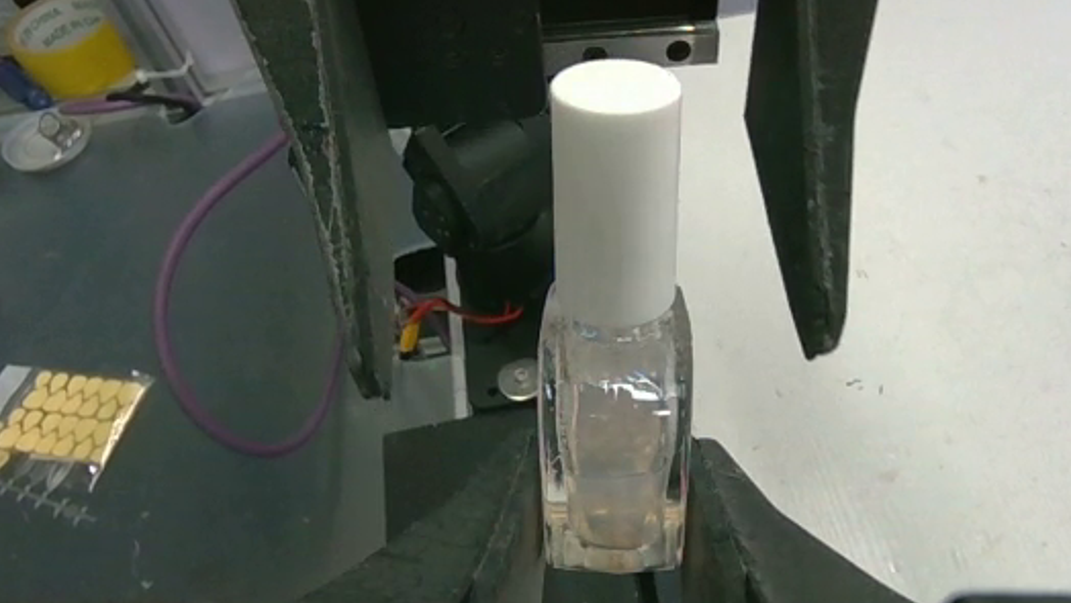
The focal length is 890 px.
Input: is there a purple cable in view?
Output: Yes, on the left.
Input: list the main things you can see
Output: bottle, black gripper parts, purple cable, red wires, yellow tape roll, bag of yellowish pieces
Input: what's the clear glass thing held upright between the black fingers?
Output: It's a small glass bottle that looks like nail polish.
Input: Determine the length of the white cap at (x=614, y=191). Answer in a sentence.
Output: The longest measurement of the white cap at (x=614, y=191) is around 0.032 m.
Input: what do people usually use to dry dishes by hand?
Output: a dish towel
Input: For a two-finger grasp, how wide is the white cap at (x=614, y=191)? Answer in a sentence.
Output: The white cap at (x=614, y=191) measures 0.015 m across.
